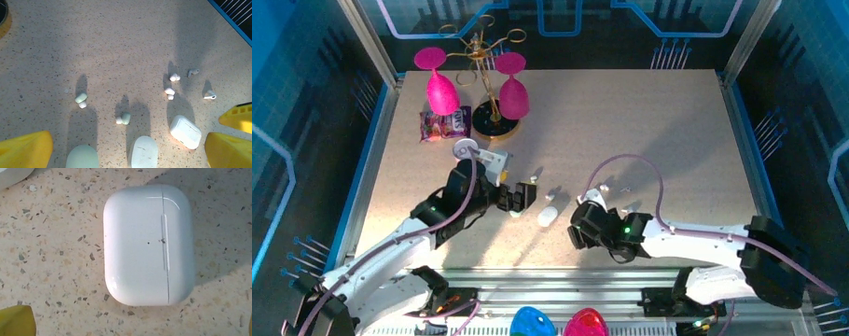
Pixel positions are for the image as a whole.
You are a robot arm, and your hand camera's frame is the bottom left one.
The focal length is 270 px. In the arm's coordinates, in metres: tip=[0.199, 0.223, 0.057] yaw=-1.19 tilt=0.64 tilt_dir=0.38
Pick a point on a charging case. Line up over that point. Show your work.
Charging case: at (149, 245)
Spot straight below the gripper: (141, 306)
Offset right in the picture ≈ 0.004 m
Offset up in the picture ≈ 0.029 m
Picture right, in the arm's axes = (cos(yaw), sin(yaw)) = (cos(-1.19), sin(-1.19)) = (0.372, -0.928)
Picture up, in the arm's axes = (-sin(yaw), cos(yaw)) = (0.928, 0.372)
Move = offset right × picture right + offset up × picture up = 0.004 × (0.372, -0.928) + 0.029 × (0.928, 0.372) = (0.028, 0.007) m
Target = tip + move = (0.199, 0.223) + (0.028, 0.007) = (0.227, 0.230) m
Length of the move = √(0.028² + 0.007²) = 0.029 m
Lined up to begin with (within 0.02 m)? 0.029 ≥ 0.02, so no
